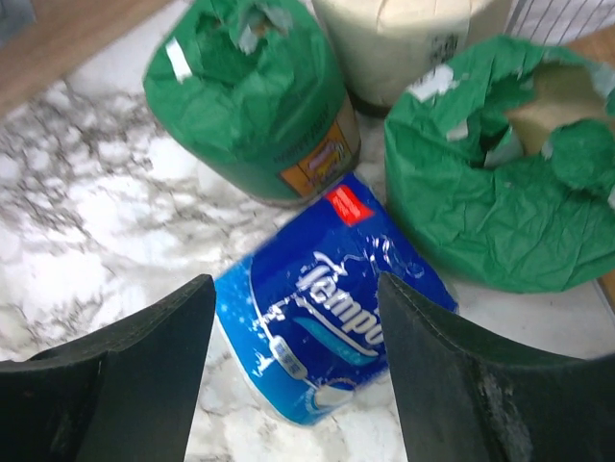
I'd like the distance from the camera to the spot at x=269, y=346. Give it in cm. ~18.9 centimeters
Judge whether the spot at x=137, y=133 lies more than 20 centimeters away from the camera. Yep
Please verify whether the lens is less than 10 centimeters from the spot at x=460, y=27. Nope
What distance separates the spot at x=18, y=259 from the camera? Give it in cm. ~37.3 centimeters
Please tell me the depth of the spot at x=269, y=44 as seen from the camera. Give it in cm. ~16.8 centimeters
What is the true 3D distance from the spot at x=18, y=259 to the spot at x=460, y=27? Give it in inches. ~17.0 inches
